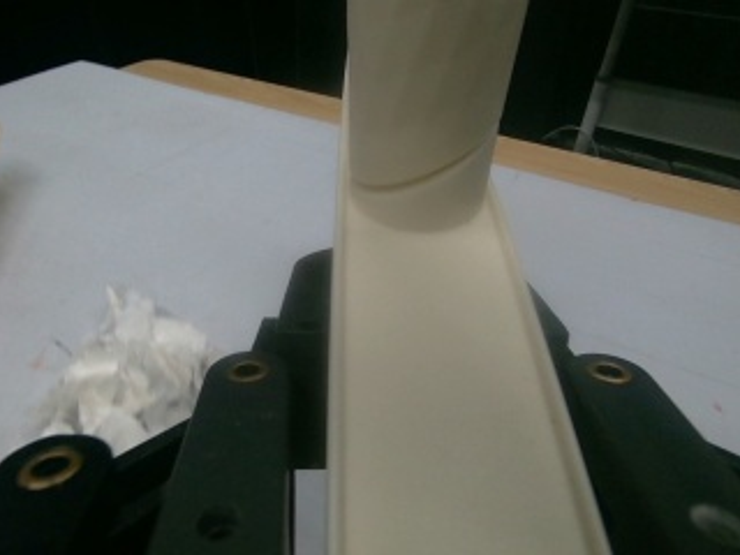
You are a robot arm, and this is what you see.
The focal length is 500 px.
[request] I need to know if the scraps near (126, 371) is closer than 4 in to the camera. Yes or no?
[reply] no
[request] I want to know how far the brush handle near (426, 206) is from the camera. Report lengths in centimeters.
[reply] about 9.5 cm
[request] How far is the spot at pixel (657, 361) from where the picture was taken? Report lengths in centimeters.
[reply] about 23.6 cm
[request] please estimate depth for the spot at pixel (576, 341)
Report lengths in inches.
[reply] about 9.6 in
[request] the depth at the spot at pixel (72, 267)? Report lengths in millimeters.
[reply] about 281 mm
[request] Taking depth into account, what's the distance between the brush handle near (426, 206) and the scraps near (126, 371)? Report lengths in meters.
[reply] about 0.185 m
